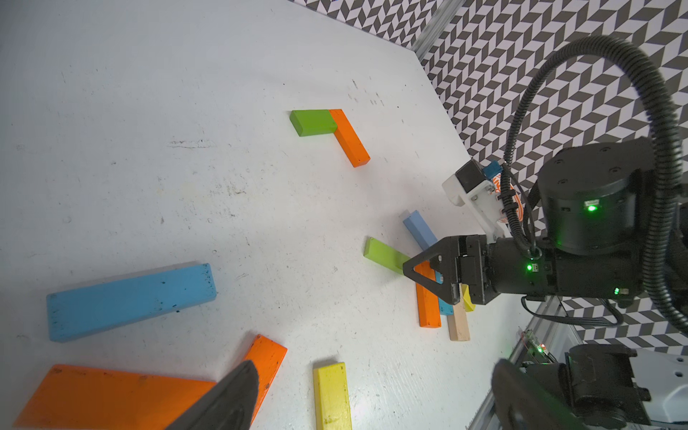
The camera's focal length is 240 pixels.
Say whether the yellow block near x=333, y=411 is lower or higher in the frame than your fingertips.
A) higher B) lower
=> B
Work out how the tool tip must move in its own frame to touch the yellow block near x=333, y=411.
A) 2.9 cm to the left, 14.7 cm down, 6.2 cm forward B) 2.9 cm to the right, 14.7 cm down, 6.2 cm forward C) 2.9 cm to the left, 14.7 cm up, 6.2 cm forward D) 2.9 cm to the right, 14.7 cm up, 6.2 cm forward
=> A
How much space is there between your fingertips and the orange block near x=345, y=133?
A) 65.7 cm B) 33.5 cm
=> B
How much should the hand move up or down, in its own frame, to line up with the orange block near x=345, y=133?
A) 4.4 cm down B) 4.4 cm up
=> B
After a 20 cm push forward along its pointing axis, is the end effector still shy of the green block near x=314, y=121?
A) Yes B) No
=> A
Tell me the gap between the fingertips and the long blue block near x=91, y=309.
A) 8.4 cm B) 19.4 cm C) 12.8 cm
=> B
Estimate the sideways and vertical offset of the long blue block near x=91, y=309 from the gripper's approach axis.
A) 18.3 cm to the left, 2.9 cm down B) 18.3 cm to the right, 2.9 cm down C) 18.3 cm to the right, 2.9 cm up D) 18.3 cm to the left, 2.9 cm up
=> A
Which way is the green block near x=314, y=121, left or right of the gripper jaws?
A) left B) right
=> A
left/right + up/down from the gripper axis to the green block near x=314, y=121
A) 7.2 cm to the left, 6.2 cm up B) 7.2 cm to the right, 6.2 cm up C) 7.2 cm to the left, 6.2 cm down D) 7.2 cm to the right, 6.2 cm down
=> A
